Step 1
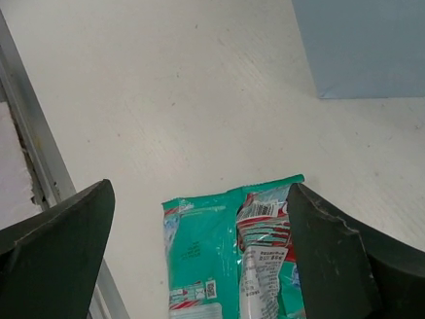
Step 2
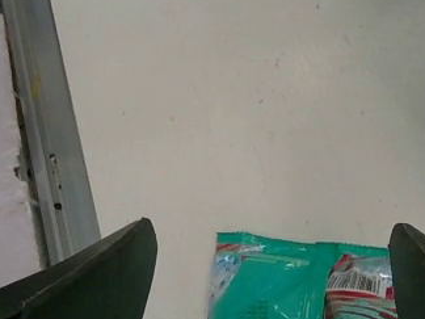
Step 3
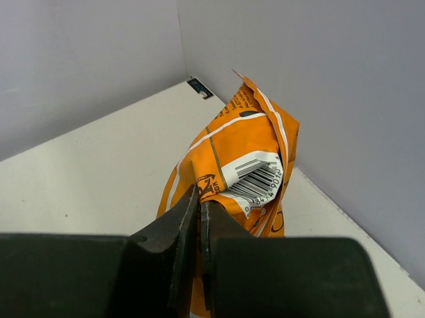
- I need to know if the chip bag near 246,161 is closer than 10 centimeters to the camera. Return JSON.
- {"estimate": false}
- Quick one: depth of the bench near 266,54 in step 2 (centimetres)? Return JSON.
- {"estimate_cm": 38.5}
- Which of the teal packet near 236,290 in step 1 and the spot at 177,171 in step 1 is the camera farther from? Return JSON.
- {"estimate": "spot at 177,171 in step 1"}
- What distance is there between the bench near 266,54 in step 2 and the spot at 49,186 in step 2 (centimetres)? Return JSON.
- {"estimate_cm": 18.5}
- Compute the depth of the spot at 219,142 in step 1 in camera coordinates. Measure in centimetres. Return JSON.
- {"estimate_cm": 35.0}
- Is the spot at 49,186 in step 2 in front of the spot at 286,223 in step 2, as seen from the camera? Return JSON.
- {"estimate": false}
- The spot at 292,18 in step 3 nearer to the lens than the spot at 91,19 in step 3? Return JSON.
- {"estimate": true}
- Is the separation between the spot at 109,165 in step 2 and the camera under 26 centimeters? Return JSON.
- {"estimate": false}
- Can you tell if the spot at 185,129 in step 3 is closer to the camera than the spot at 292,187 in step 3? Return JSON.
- {"estimate": false}
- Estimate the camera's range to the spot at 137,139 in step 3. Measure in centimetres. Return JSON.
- {"estimate_cm": 71.1}
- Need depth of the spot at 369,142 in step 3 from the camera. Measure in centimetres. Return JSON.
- {"estimate_cm": 43.7}
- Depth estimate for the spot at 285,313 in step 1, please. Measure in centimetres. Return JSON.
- {"estimate_cm": 27.6}
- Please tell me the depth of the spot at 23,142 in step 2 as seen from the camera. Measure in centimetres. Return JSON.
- {"estimate_cm": 40.9}
